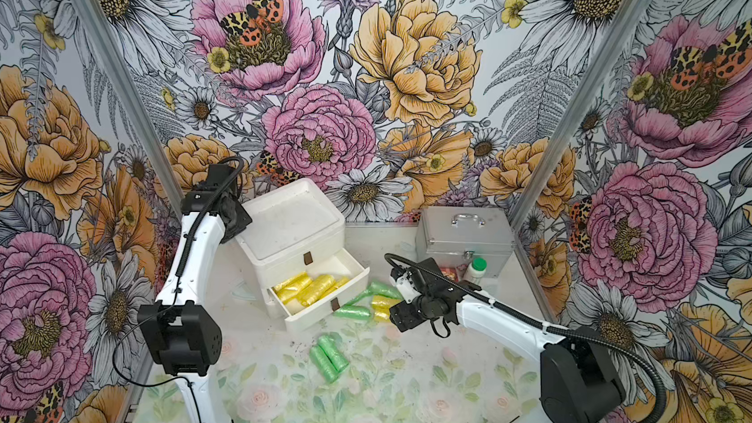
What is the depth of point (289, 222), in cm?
90.9
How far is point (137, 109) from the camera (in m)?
0.915
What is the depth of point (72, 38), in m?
0.723
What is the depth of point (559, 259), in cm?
103.6
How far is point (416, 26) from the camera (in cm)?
80.6
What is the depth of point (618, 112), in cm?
81.7
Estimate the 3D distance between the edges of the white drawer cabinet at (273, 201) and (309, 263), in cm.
21.2
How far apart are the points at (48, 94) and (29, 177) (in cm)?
17.9
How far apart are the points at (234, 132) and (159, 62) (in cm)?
23.7
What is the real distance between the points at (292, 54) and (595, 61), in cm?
75.4
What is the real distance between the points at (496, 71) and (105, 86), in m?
0.980
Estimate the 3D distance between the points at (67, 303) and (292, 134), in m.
0.696
